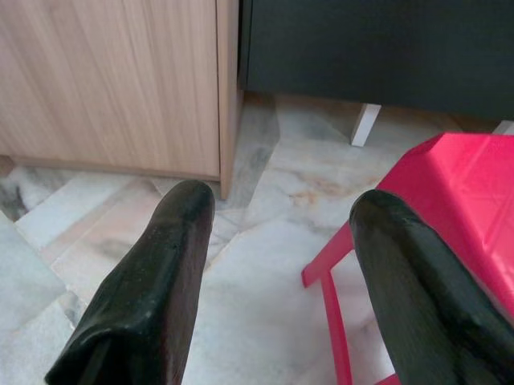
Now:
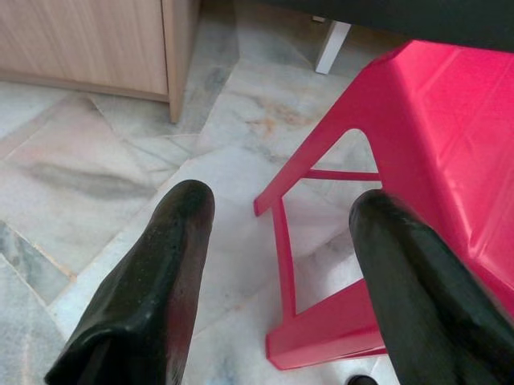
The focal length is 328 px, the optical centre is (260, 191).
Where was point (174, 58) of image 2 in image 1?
[227, 146]
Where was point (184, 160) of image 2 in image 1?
[233, 233]
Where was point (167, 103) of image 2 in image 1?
[218, 182]
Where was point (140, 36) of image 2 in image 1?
[200, 131]
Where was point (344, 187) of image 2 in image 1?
hidden
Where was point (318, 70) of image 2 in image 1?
[354, 143]
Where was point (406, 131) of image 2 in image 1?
[449, 217]
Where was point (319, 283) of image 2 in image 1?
[373, 359]
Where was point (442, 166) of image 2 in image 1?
[488, 250]
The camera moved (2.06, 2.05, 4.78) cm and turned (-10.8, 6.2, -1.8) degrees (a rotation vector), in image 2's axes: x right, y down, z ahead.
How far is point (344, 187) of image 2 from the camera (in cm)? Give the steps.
Same point in image 1: hidden, so can't triangulate
Estimated depth ≈ 75.5 cm
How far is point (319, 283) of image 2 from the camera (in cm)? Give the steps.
Same point in image 1: (373, 359)
Lens distortion: small
With the camera's turn undone = (373, 359) rotated by (10.8, -6.2, 1.8) degrees = (324, 286)
Shift in x = 324 - 319 = 5 px, too small to triangulate
Estimated depth ≈ 64.7 cm
